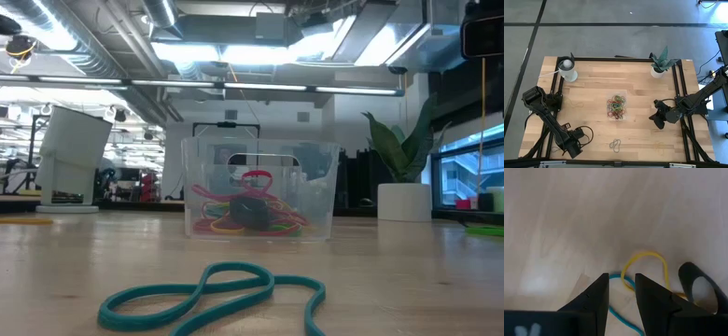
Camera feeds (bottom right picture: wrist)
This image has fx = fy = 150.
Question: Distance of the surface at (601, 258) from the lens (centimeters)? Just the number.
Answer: 11.6

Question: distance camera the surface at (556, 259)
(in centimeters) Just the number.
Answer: 11.8

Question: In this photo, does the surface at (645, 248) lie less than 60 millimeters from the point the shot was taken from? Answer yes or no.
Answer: no

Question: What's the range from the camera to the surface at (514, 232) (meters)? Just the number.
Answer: 0.110

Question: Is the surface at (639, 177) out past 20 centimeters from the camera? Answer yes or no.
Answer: no

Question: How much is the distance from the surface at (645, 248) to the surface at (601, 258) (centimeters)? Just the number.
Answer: 3.3

